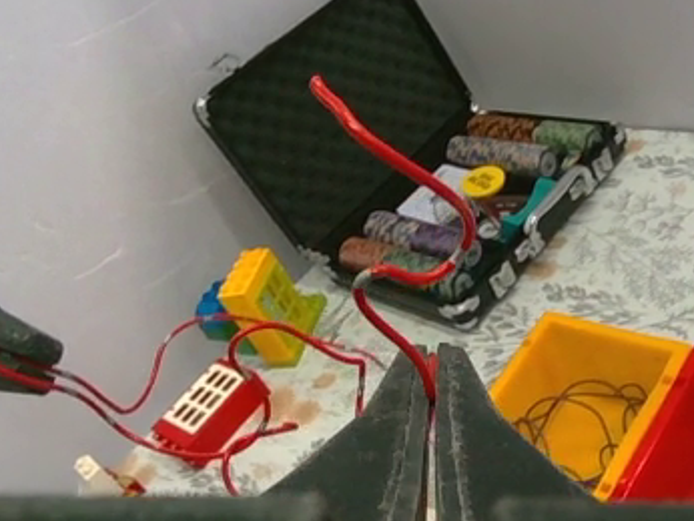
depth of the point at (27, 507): 3.6 cm.
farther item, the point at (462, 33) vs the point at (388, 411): The point at (462, 33).
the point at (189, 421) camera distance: 75.9 cm.
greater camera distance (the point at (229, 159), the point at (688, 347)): The point at (229, 159).
